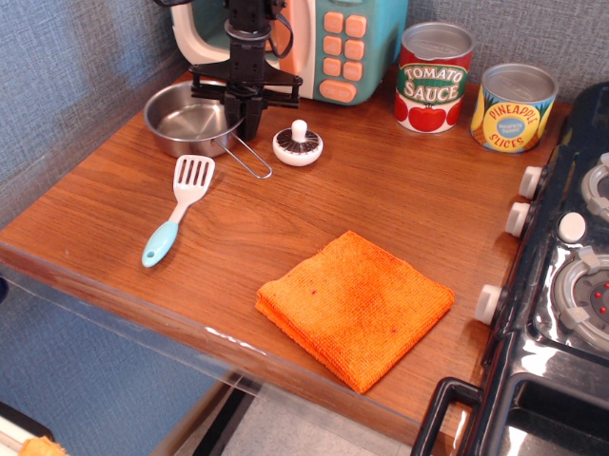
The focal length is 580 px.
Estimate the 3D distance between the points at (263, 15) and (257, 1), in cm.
1.5
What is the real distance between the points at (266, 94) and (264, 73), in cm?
1.9
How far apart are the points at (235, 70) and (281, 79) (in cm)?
4.2
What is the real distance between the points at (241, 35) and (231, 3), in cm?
2.6
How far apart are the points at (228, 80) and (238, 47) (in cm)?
3.3
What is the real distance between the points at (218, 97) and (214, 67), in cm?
2.7
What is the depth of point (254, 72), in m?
0.51
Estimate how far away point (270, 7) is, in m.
0.47
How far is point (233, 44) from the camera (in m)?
0.49
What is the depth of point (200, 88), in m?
0.53
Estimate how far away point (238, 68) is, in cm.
51.1
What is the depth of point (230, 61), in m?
0.51
